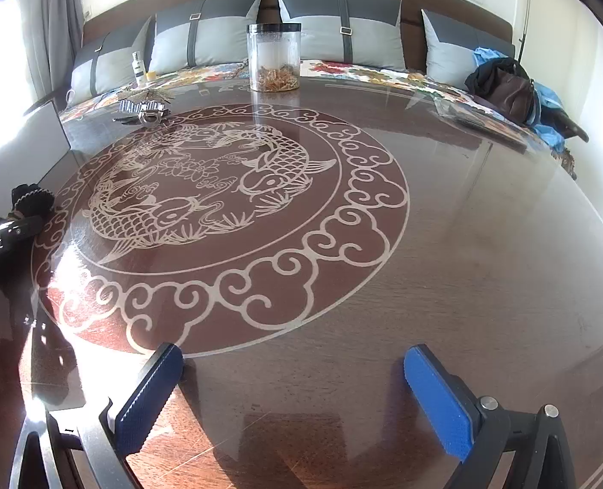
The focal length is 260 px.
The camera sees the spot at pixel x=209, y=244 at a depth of 15 cm.
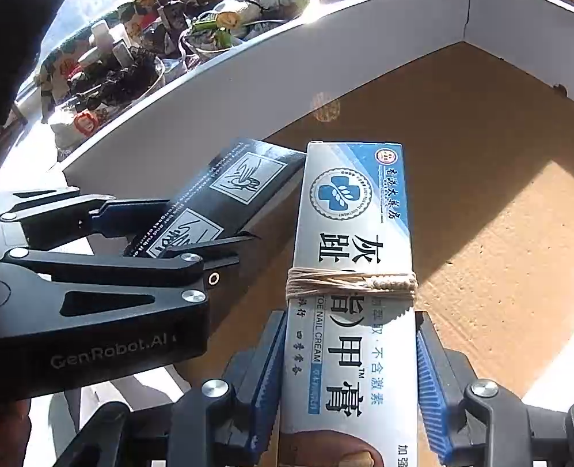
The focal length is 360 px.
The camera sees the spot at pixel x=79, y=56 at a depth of 85 cm.
